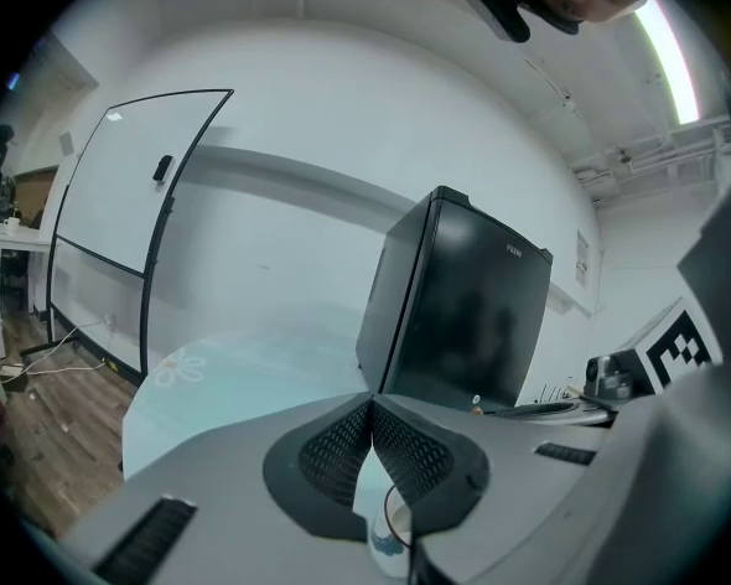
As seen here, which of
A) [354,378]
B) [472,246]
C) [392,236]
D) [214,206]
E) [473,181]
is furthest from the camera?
[473,181]

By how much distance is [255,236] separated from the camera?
0.827 metres

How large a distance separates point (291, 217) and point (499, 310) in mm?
915

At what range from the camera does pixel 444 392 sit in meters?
0.324

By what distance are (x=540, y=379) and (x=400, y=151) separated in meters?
2.265

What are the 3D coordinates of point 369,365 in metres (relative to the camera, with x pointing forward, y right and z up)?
(0.459, 0.010, -0.185)

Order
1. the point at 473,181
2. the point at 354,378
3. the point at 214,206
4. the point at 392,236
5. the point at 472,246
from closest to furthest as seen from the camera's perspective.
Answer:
the point at 472,246 < the point at 354,378 < the point at 392,236 < the point at 214,206 < the point at 473,181

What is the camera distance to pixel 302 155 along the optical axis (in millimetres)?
711

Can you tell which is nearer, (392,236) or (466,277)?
(466,277)

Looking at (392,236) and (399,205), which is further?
(399,205)

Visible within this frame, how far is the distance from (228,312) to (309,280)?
441mm

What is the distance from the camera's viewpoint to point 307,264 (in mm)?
882

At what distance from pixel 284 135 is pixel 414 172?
63.9cm

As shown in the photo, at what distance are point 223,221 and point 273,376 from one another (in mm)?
839

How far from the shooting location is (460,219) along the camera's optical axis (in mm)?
316

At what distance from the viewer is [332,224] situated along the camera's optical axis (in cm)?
89.2

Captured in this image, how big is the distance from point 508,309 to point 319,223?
2.776 ft

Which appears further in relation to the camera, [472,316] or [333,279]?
[333,279]

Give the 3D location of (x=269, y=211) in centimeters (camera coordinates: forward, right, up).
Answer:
(83.2, -47.0, 39.7)

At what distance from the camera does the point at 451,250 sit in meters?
0.316

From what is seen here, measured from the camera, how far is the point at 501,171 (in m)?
0.940

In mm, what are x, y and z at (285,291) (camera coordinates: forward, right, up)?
(869, -384, 4)

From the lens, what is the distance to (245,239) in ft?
2.686
